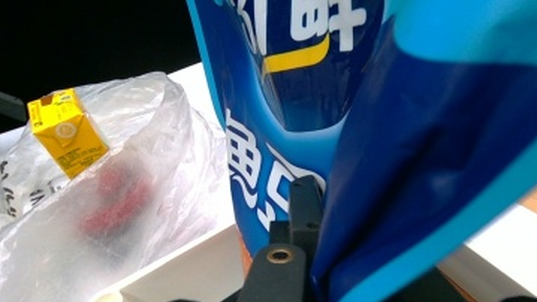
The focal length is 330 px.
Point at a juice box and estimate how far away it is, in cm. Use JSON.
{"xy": [65, 130], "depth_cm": 27.7}
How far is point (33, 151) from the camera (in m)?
0.37
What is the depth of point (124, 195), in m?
0.21
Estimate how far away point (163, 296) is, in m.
0.20
